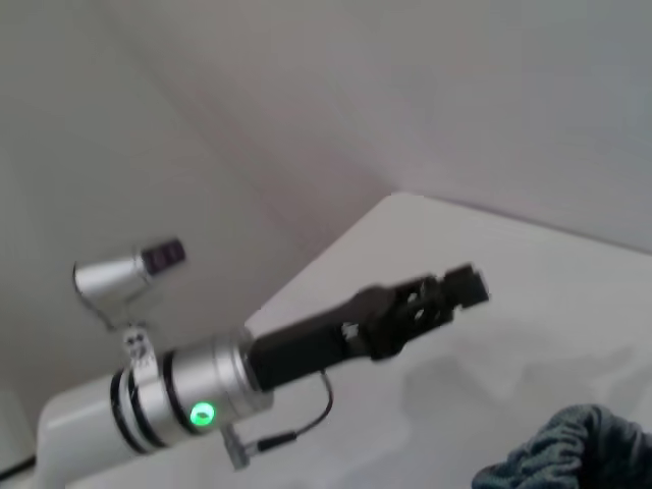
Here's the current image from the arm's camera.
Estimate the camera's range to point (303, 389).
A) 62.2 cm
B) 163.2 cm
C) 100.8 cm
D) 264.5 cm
A
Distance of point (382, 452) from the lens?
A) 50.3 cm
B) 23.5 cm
A
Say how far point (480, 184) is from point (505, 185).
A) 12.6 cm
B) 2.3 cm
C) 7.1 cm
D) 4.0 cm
D
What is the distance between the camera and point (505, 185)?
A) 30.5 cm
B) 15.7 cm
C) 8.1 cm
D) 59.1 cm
D
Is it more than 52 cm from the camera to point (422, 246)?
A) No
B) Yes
B
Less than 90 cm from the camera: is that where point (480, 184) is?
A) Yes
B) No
A
